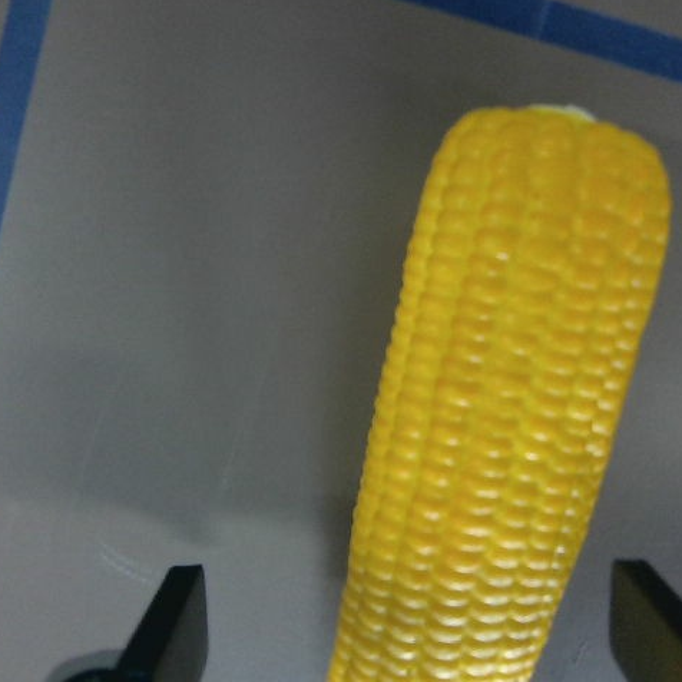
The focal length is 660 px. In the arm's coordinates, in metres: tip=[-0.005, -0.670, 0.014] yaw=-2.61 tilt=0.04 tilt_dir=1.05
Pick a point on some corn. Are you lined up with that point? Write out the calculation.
Corn: pixel (536, 252)
Going straight down, the gripper lands at: (401, 578)
Gap right in the picture ≈ 0.022 m
Gap up in the picture ≈ 0.077 m
Picture right, in the arm's axes = (cos(yaw), sin(yaw)) = (cos(-2.61), sin(-2.61)) = (-0.862, -0.507)
Picture up, in the arm's axes = (-sin(yaw), cos(yaw)) = (0.507, -0.862)
Move = gap right * picture right + gap up * picture up = 0.022 * (-0.862, -0.507) + 0.077 * (0.507, -0.862) = (0.020, -0.078) m
New position = tip + move = (-0.005, -0.670) + (0.020, -0.078) = (0.015, -0.748) m
Distance to move = sqrt(0.020^2 + (-0.078)^2) = 0.081 m
Lined up (within 0.02 m)? 0.081 >= 0.02, so no
